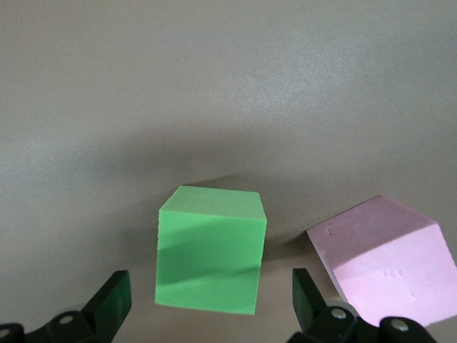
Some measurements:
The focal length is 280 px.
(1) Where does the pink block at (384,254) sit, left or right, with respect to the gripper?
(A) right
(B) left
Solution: (A) right
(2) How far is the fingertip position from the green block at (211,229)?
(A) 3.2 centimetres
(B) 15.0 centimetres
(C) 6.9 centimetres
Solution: (A) 3.2 centimetres
